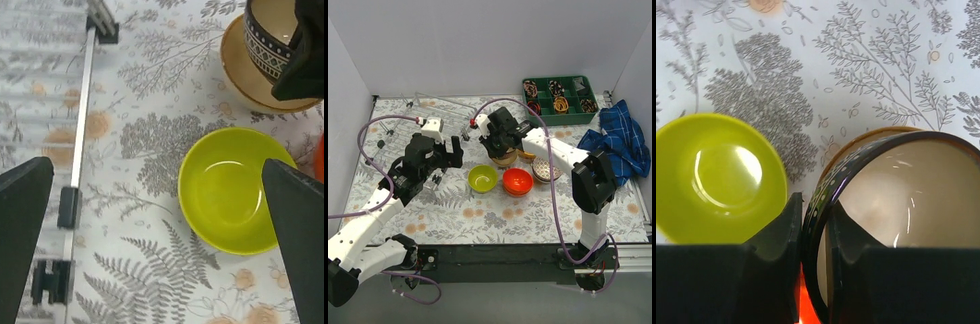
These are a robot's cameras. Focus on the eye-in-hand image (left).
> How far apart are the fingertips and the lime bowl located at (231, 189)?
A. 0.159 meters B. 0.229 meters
B
